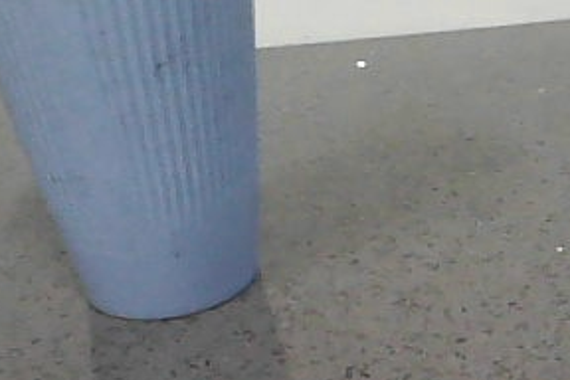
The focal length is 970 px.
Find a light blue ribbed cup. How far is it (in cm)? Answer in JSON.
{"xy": [113, 16], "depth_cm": 23.8}
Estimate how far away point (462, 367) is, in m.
0.26
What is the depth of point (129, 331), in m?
0.29
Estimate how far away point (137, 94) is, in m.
0.25
